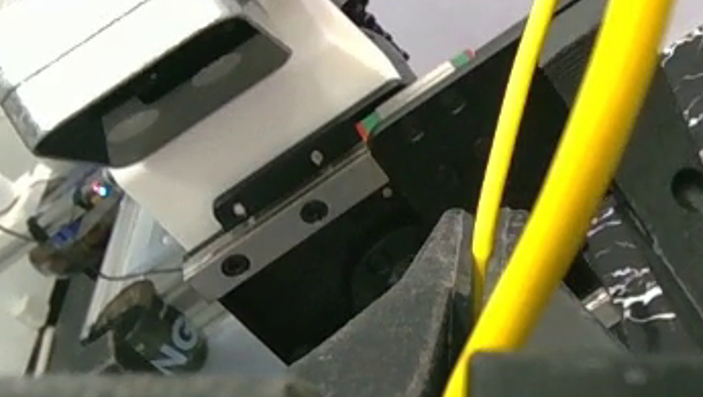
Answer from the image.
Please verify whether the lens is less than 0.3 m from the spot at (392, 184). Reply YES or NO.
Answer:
YES
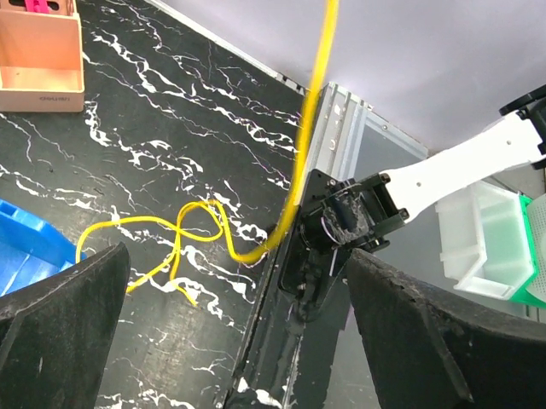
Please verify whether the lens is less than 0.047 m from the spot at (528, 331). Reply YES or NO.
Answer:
NO
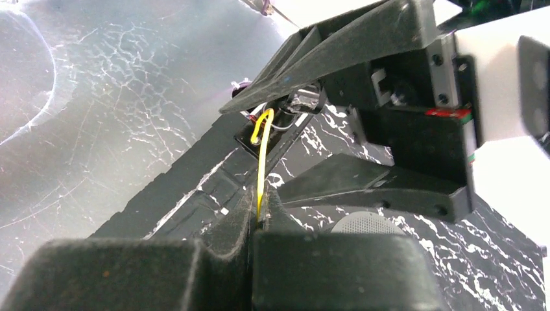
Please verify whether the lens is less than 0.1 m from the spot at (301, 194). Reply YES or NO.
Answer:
NO
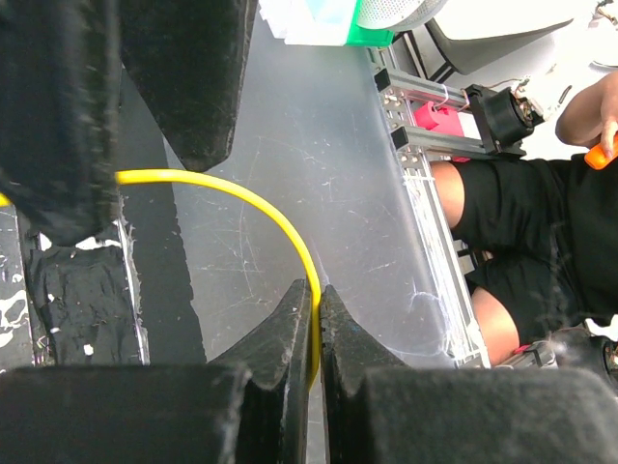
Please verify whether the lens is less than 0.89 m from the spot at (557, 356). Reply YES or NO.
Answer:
YES
